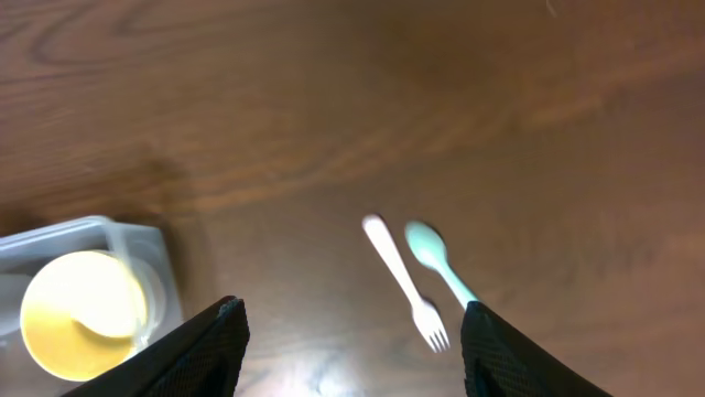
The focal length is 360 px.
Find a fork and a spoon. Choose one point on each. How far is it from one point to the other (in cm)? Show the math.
Fork: at (426, 319), depth ≈ 38.3 cm
Spoon: at (426, 246), depth ≈ 38.3 cm
Offset in the image plane ≈ 7.8 cm
Depth offset = 38.3 - 38.3 = 0.0 cm
Total distance = √(offset in the image plane² + depth offset²) = √(7.8² + 0.0²) = 7.8 cm
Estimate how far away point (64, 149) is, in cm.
41.4
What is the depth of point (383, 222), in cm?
39.0
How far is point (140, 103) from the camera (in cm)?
41.3
